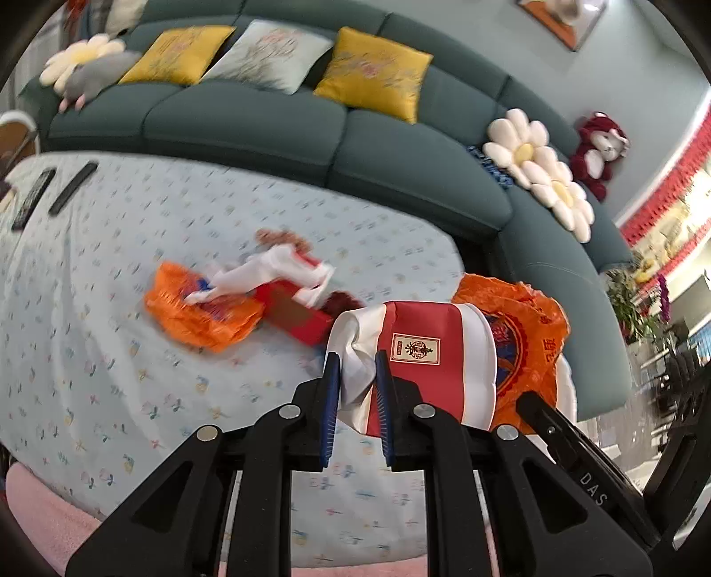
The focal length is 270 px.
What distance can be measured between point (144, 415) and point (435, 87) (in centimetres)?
153.2

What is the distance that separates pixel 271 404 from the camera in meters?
0.272

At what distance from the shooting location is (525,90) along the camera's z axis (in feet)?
3.418

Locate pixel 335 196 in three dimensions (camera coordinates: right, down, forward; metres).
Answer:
(-0.041, -0.174, 0.502)

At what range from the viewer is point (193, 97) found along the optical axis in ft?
2.227

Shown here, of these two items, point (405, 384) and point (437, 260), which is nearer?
point (405, 384)

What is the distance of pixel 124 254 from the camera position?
0.947 ft

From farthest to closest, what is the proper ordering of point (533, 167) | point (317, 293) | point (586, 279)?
1. point (533, 167)
2. point (586, 279)
3. point (317, 293)

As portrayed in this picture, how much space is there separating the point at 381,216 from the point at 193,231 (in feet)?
1.115

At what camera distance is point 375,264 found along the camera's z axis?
43.9 centimetres

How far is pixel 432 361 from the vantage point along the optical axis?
13.7 cm

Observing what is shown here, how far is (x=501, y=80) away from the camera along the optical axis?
1029 millimetres

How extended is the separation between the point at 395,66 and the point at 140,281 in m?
1.199

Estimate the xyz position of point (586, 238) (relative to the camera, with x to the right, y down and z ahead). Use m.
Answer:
(1.241, -0.268, 1.073)

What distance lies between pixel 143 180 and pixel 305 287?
0.398m

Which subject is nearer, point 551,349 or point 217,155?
point 551,349

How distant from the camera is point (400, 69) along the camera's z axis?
88.5 centimetres
